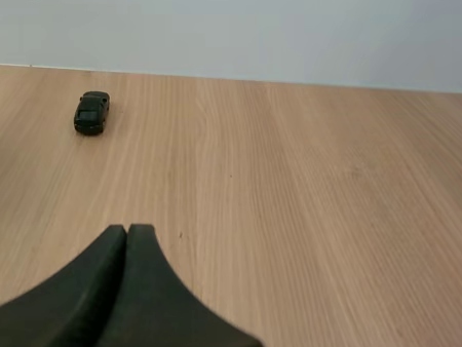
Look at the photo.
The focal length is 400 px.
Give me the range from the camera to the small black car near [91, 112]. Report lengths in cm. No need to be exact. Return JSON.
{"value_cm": 38}

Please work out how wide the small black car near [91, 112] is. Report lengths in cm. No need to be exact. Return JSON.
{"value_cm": 3}

